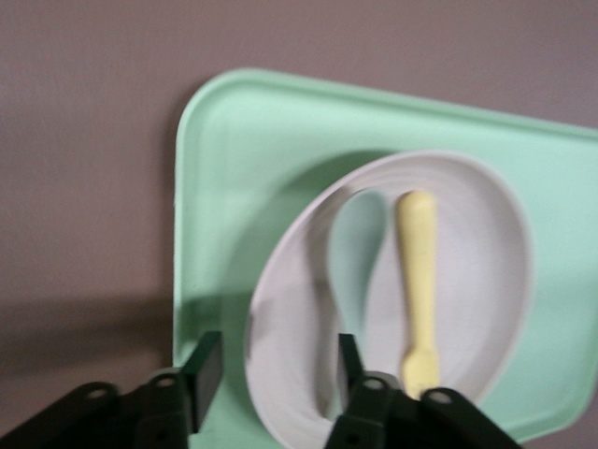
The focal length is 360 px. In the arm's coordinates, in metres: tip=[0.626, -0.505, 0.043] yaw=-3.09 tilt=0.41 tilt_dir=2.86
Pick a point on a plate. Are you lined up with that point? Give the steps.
Plate: at (484, 276)
Spot straight below the gripper: (262, 338)
Gap right in the image ~ 0.161 m
Gap up in the image ~ 0.008 m
Image right, in the arm's axes = (cos(yaw), sin(yaw)) = (cos(-3.09), sin(-3.09)) = (-0.999, -0.052)
Image up, in the arm's axes = (-sin(yaw), cos(yaw)) = (0.052, -0.999)
Move = gap right * image right + gap up * image up = 0.161 * (-0.999, -0.052) + 0.008 * (0.052, -0.999) = (-0.160, -0.016) m
New position = tip + move = (0.626, -0.505) + (-0.160, -0.016) = (0.466, -0.521) m
Distance to move = sqrt((-0.160)**2 + (-0.016)**2) = 0.161 m
Lined up (within 0.02 m)? 0.161 >= 0.02, so no
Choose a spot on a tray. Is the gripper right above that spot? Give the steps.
Tray: at (266, 139)
Spot straight below the gripper: (262, 338)
Gap right in the image ~ 0.010 m
Gap up in the image ~ 0.101 m
Image right, in the arm's axes = (cos(yaw), sin(yaw)) = (cos(-3.09), sin(-3.09)) = (-0.999, -0.052)
Image up, in the arm's axes = (-sin(yaw), cos(yaw)) = (0.052, -0.999)
Move = gap right * image right + gap up * image up = 0.010 * (-0.999, -0.052) + 0.101 * (0.052, -0.999) = (-0.005, -0.101) m
New position = tip + move = (0.626, -0.505) + (-0.005, -0.101) = (0.621, -0.606) m
Distance to move = sqrt((-0.005)**2 + (-0.101)**2) = 0.101 m
Lined up (within 0.02 m)? 0.101 >= 0.02, so no
